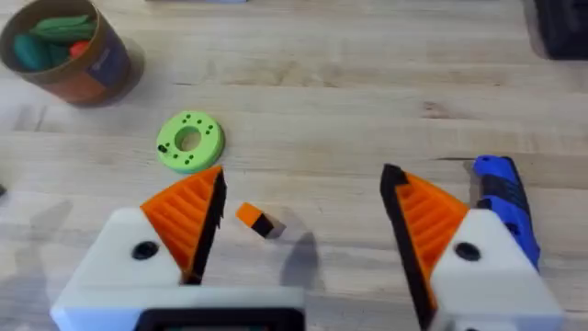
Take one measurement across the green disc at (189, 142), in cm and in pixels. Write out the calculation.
True size ~ 9.1 cm
Edges: (157, 142), (223, 142)
Apparent size = 223 - 157 = 66 px
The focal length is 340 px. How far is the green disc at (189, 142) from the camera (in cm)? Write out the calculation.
Distance = focal length * true size / apparent size = 340 * 9.1 / 66 = 46.9 cm
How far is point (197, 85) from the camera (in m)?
0.509
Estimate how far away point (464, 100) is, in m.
0.463
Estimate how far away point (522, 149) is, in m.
0.431
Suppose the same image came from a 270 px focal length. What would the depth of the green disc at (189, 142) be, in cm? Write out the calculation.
Distance = focal length * true size / apparent size = 270 * 9.1 / 66 = 37.2 cm
